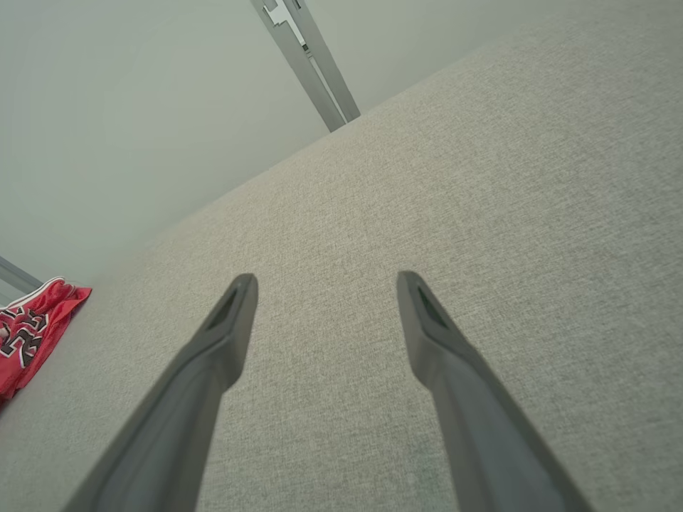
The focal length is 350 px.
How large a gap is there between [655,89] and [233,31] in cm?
62.5

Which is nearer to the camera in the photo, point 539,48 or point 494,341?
point 494,341

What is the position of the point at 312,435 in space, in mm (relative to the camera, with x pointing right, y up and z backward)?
(-16, -101, -196)

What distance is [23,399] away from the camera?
40.1cm

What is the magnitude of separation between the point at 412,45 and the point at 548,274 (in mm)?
612

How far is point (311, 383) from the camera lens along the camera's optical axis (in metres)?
0.214

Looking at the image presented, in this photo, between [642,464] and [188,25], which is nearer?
[642,464]

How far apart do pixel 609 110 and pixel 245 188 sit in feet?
1.272

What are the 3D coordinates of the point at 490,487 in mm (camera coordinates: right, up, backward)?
(24, -38, -59)

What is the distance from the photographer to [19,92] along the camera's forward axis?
0.638 m

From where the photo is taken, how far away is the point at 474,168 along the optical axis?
10.25 inches

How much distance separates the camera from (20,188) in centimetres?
77.7

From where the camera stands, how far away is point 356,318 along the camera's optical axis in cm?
22.7

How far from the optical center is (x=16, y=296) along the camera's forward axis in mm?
854

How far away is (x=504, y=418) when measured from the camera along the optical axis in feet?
0.217

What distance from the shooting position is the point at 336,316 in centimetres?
23.4

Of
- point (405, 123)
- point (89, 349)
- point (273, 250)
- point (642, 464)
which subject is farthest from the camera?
point (89, 349)

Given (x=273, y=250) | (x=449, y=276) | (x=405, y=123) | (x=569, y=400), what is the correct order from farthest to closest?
(x=405, y=123), (x=273, y=250), (x=449, y=276), (x=569, y=400)

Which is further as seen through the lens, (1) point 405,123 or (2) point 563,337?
(1) point 405,123

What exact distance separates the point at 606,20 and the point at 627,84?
0.379ft

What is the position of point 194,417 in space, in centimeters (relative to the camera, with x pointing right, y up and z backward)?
(-2.8, -3.0, -6.4)

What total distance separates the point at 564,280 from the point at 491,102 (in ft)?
0.616

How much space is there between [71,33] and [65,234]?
20.30 inches
